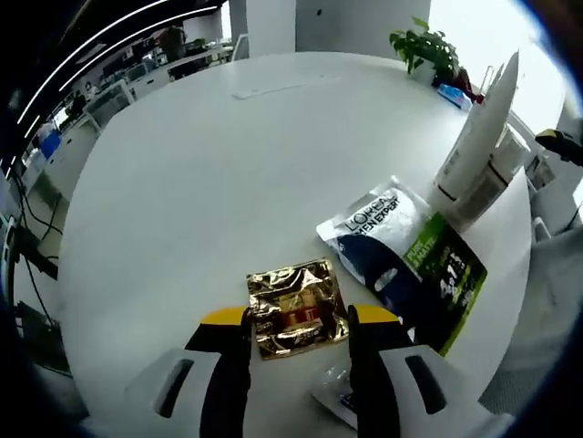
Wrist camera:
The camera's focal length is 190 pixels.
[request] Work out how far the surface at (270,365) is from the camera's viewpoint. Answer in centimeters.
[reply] Its depth is about 10 cm.
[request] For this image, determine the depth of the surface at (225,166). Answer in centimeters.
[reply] Around 20 cm.
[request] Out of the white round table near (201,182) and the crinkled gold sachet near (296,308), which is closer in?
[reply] The crinkled gold sachet.
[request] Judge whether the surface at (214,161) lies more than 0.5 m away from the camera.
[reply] No
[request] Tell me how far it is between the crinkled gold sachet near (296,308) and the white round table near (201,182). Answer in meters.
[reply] Roughly 0.16 m.
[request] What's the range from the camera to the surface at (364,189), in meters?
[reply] The camera is 0.18 m from the surface at (364,189).
